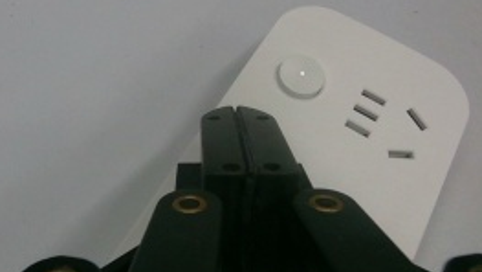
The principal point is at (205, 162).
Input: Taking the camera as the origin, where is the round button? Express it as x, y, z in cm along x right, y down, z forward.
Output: (3.0, -2.8, 12.5)
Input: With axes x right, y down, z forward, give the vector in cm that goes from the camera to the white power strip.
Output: (5.0, -1.9, 12.5)
